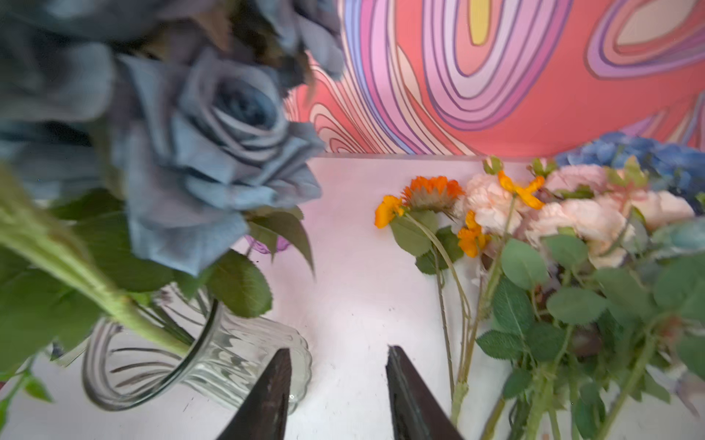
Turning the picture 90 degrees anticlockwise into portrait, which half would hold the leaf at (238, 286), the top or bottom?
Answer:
Bottom.
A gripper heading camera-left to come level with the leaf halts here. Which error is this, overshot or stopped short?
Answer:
Stopped short.
